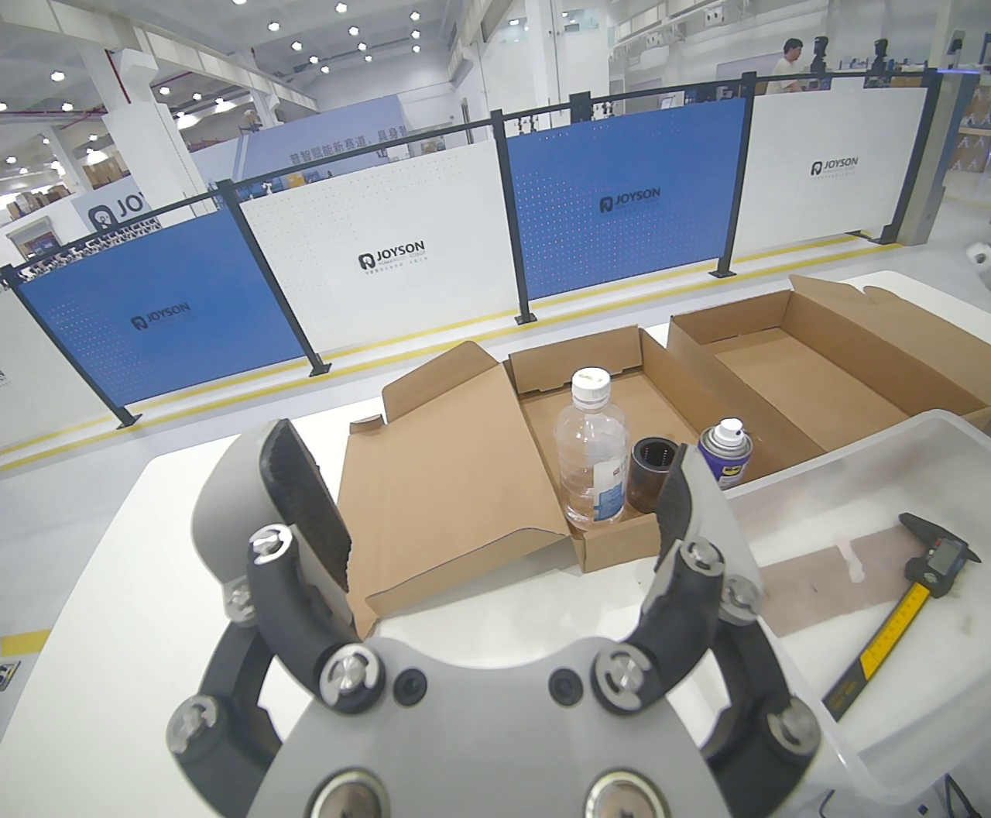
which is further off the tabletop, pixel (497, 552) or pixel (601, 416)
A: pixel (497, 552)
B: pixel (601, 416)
B
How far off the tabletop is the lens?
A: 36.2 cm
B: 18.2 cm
A
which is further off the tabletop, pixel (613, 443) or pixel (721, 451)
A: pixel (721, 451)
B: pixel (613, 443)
B
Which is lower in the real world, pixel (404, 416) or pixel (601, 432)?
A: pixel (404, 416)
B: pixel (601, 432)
A
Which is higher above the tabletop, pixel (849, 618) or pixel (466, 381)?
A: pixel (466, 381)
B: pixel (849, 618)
A
